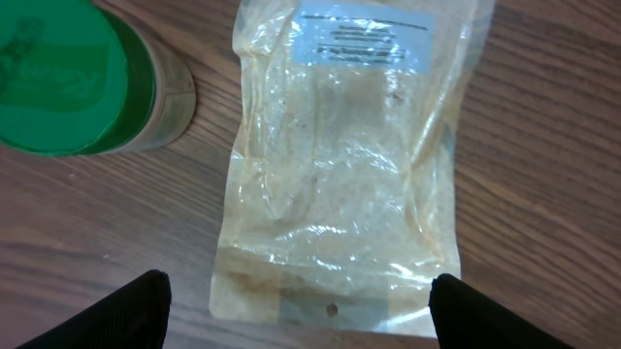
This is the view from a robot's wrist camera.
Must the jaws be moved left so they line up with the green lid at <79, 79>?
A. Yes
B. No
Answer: A
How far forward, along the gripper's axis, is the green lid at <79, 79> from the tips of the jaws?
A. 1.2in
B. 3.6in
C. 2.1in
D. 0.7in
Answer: C
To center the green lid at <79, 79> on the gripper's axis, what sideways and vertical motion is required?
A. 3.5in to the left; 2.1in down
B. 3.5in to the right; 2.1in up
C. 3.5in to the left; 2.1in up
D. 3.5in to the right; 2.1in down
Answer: C
